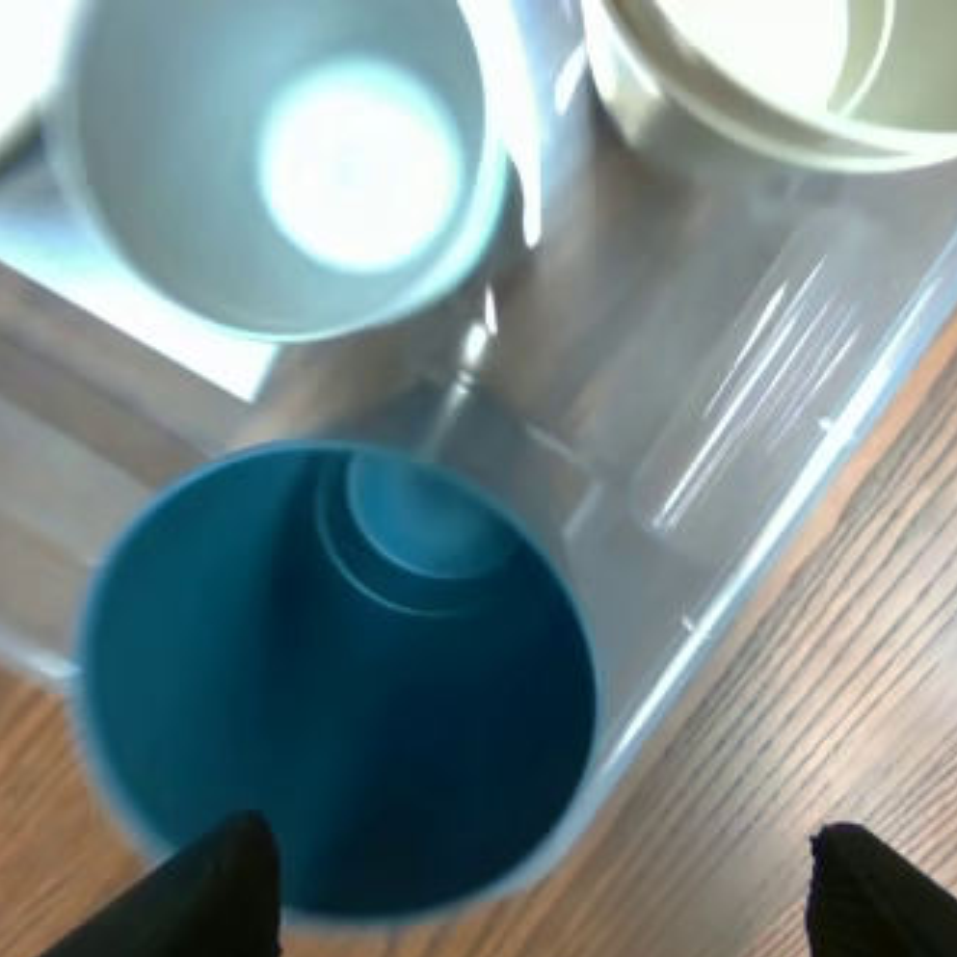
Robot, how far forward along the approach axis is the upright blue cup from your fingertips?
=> 14.0 centimetres.
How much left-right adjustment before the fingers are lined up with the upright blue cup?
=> Left 5.7 centimetres.
